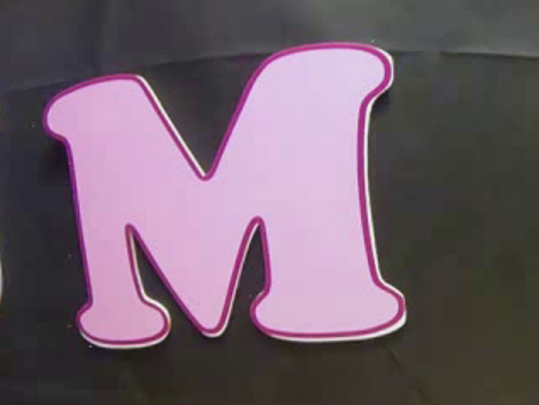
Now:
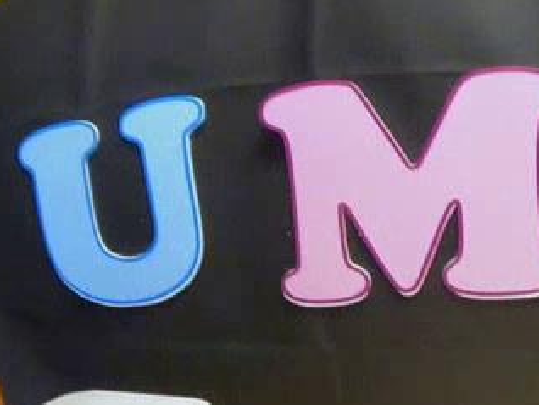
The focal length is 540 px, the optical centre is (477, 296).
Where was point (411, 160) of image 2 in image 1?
[202, 167]
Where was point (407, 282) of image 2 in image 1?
[210, 320]
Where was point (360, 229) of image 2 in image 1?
[150, 255]
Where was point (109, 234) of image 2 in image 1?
out of view
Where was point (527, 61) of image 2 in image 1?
[349, 36]
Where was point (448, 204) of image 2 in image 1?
[249, 222]
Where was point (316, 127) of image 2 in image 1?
[99, 132]
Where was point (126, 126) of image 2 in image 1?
out of view
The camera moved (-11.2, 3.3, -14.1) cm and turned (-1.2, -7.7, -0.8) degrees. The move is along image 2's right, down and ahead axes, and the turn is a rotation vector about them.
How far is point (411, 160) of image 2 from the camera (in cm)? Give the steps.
Same point in image 1: (202, 167)
Lens distortion: too large to triangulate
Depth by eye ≈ 60.7 cm
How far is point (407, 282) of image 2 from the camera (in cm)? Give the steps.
Same point in image 1: (210, 320)
Lens distortion: too large to triangulate
Depth by eye ≈ 66.4 cm
